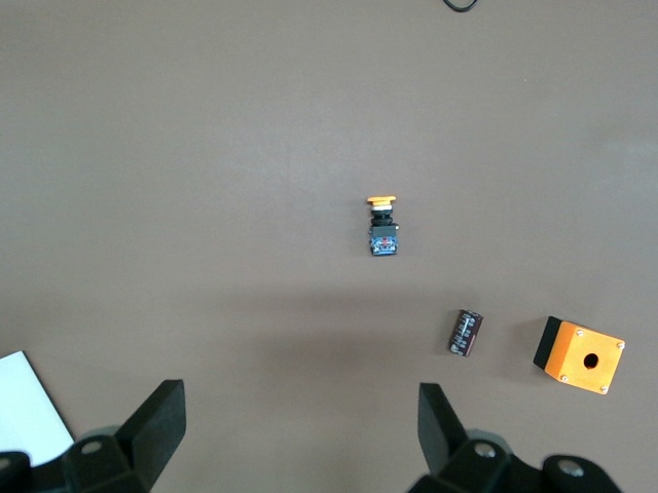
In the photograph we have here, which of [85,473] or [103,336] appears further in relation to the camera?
[103,336]

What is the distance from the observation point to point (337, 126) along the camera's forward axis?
0.552 metres

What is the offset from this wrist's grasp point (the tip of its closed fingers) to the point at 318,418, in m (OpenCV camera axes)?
(-0.009, 0.193, 0.423)

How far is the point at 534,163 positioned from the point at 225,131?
1.433ft

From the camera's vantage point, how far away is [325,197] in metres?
0.560

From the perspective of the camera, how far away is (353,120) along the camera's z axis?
0.552m

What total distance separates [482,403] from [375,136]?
1.388ft

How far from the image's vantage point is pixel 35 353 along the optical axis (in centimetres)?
57.0

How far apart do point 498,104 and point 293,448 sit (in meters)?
0.580

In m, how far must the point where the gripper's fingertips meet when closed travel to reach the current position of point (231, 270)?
0.423

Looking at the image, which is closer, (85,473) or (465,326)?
(85,473)

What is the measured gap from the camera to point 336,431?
23.19 inches

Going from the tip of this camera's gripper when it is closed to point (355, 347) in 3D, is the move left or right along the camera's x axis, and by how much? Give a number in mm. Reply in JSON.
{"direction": "right", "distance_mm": 45}

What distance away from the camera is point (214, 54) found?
54.0 cm

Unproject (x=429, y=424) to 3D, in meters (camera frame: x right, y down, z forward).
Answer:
(0.033, 0.059, 0.132)

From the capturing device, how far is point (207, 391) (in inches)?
22.81

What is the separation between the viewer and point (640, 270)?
1.903ft

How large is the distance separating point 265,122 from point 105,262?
0.301 meters

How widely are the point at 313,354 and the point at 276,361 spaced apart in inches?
2.15

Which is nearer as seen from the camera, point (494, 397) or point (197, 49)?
point (197, 49)

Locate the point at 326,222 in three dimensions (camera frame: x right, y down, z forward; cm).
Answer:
(-0.7, -3.6, 56.3)

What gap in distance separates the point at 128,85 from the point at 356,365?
507 millimetres

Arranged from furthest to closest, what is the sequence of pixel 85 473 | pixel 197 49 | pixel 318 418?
pixel 318 418 > pixel 197 49 > pixel 85 473

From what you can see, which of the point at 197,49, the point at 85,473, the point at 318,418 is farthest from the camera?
the point at 318,418

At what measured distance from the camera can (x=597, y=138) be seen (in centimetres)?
56.2

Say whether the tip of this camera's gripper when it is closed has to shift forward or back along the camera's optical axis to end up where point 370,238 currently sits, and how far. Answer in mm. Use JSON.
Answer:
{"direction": "forward", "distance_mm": 396}

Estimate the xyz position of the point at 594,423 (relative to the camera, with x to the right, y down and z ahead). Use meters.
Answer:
(0.399, 0.267, 0.598)
